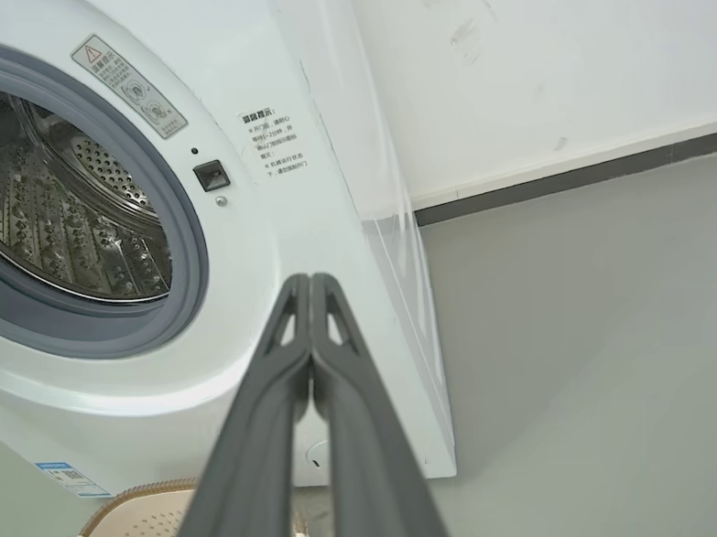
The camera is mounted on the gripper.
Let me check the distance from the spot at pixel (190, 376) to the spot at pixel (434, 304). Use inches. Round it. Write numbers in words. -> Nineteen inches.
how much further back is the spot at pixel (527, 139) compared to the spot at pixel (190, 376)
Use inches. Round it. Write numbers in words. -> Sixteen inches.
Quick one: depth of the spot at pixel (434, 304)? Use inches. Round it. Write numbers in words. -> Thirty-three inches.
